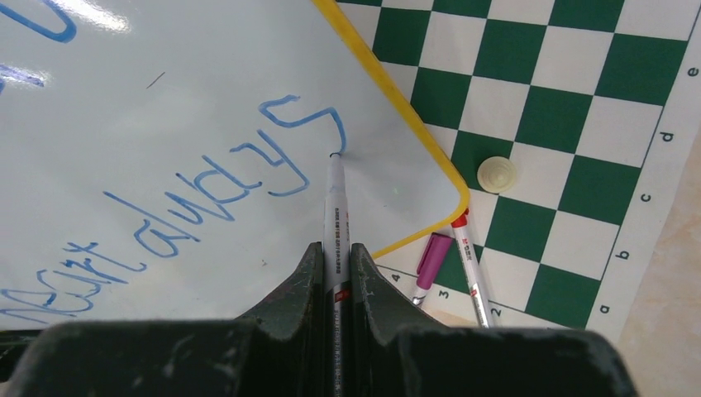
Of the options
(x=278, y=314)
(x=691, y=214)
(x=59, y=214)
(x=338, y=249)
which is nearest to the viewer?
(x=278, y=314)

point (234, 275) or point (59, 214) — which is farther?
point (234, 275)

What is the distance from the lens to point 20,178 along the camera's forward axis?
16.4cm

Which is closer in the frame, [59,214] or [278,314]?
[278,314]

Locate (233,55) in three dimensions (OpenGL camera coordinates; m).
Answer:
(-0.044, 0.054, -0.133)

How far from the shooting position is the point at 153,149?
0.161 meters

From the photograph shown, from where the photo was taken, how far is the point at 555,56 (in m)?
0.226

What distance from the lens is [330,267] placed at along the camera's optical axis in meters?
0.109

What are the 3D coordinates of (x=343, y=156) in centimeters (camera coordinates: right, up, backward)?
(-0.4, 2.2, -17.8)

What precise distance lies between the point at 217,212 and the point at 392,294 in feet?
0.458

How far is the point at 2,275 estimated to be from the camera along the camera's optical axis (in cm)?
21.9

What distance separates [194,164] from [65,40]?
0.066 m

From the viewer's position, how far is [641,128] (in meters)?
0.215

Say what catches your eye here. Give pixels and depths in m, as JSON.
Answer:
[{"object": "green-checkered chessboard", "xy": [569, 124], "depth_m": 0.227}, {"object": "white marker pen", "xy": [335, 198], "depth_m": 0.150}]

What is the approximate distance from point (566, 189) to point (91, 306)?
0.341 metres

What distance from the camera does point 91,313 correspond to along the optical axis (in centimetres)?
26.3

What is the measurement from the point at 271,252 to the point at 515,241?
0.164m

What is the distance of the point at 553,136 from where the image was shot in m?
0.230
